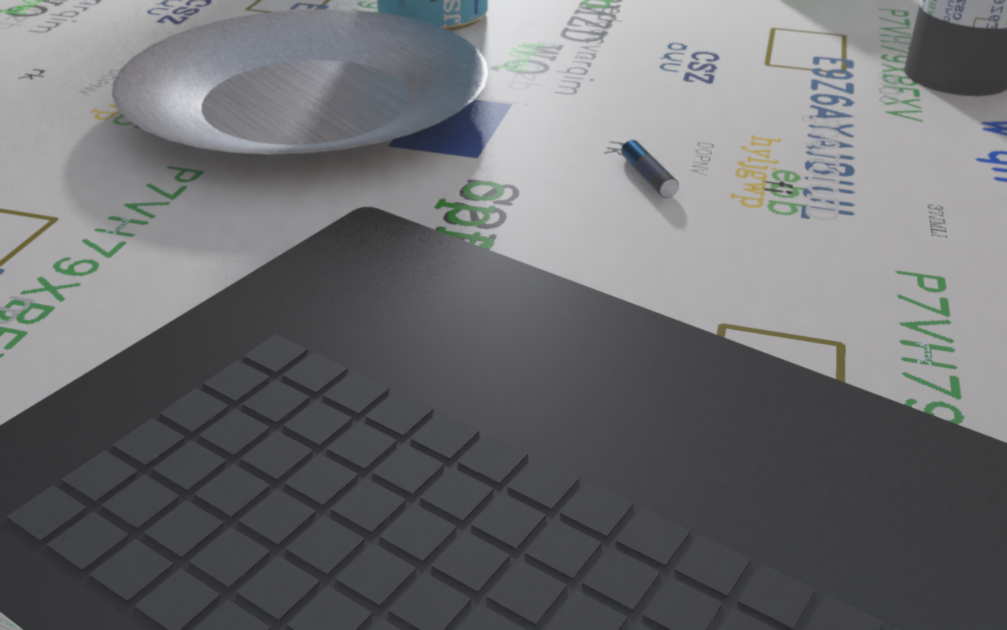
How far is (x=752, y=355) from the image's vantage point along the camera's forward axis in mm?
375

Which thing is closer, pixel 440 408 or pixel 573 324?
pixel 440 408

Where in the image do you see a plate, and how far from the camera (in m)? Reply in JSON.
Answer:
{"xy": [299, 81], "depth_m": 0.595}

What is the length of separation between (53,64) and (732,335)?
449mm

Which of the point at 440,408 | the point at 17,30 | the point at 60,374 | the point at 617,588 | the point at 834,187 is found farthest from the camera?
the point at 17,30

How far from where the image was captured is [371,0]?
0.722m

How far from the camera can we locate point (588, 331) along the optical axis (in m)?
0.386

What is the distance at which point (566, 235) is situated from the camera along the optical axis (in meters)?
0.466

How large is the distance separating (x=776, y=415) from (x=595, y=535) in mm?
84

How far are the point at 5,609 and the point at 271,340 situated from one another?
0.130 m

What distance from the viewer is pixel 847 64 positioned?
63.3 cm

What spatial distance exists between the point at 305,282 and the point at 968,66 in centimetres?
40.4

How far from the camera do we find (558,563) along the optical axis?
11.57 inches

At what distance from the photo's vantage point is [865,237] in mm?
467

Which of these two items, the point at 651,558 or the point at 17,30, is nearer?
the point at 651,558

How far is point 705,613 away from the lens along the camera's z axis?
0.280 m

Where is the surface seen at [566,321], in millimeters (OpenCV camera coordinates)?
(24, 3, 391)

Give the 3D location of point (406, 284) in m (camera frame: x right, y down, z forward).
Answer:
(-0.038, -0.012, 0.411)
